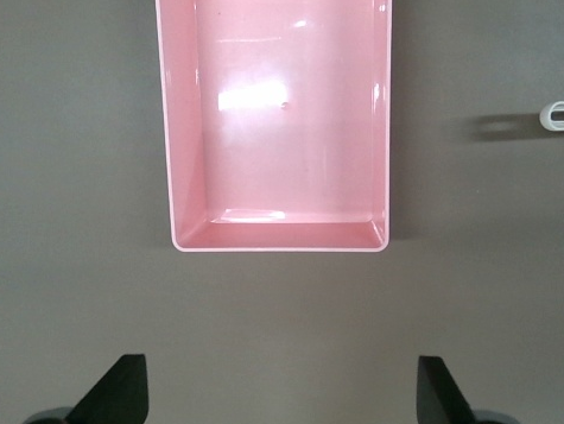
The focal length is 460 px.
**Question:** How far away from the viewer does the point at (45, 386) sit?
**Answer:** about 683 mm

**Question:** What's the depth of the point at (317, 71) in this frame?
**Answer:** about 568 mm

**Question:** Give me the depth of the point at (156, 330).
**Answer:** about 649 mm

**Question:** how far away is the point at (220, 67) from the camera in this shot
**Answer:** about 581 mm

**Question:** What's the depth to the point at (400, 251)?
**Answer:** about 594 mm

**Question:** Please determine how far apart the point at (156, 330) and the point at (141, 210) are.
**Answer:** about 169 mm

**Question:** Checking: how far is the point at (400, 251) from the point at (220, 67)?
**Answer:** about 329 mm

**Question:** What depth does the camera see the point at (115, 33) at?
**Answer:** about 587 mm

